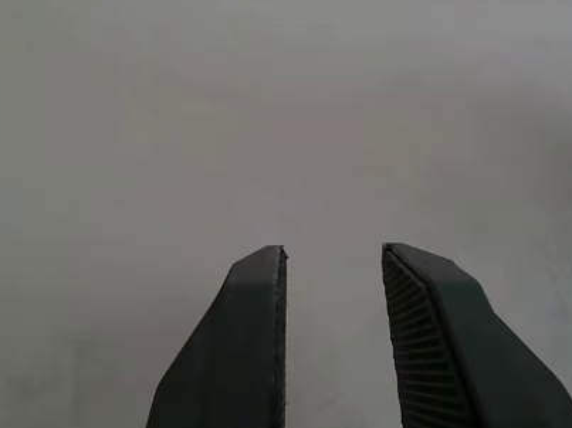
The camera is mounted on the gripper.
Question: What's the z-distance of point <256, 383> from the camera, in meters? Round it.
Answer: 0.06

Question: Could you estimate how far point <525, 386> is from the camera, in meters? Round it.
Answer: 0.06

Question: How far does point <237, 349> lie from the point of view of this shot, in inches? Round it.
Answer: 3

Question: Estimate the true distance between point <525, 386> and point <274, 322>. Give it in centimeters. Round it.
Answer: 3

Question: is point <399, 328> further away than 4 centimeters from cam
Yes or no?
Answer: Yes

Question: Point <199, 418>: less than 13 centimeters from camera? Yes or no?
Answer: Yes

